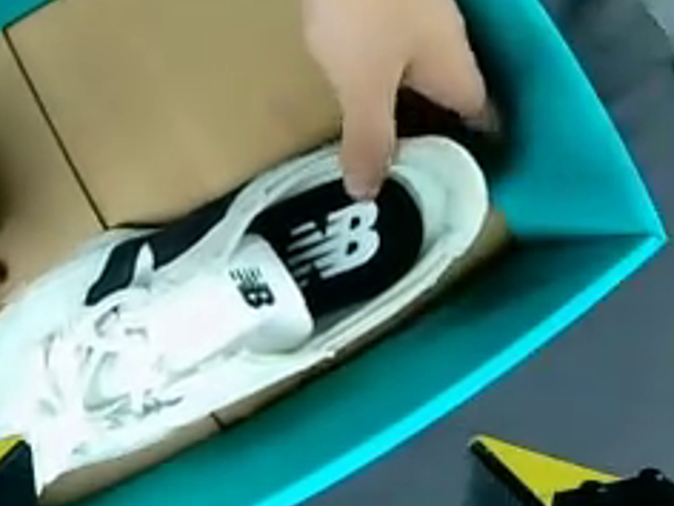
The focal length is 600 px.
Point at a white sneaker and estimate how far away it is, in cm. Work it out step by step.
Location: (167, 324)
Opposite edges: (181, 221), (260, 389)
Apparent size = √((260 - 181)² + (389 - 221)²) = 186 px
Physical size ≈ 8.5 cm
Depth = focal length · physical size / apparent size = 600 · 8.5 / 186 = 27.4 cm
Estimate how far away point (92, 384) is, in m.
0.253
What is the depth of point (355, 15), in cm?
20.7
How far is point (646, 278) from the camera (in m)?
0.357
